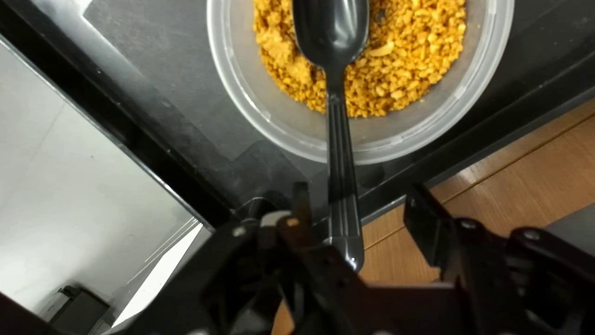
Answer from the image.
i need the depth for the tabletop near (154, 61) 0.204m.
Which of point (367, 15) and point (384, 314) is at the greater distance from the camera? Point (367, 15).
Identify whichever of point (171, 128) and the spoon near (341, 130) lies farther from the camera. Point (171, 128).
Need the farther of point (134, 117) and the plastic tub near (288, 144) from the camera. Point (134, 117).
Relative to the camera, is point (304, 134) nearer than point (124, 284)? Yep.
